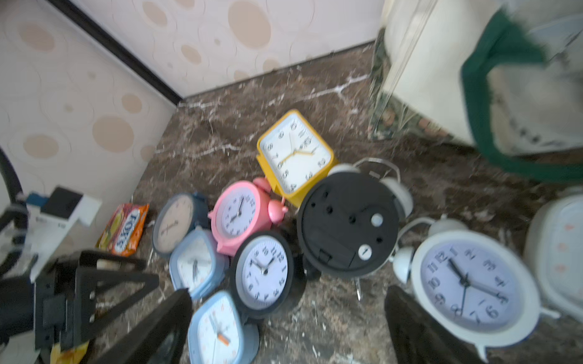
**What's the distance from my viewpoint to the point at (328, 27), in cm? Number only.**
45.4

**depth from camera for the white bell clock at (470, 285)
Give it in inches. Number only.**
7.6

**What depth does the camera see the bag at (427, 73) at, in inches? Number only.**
8.1

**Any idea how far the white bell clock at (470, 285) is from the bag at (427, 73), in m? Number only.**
0.187

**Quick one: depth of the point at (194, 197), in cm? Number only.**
42.6

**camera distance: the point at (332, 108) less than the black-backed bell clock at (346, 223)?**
Nope.

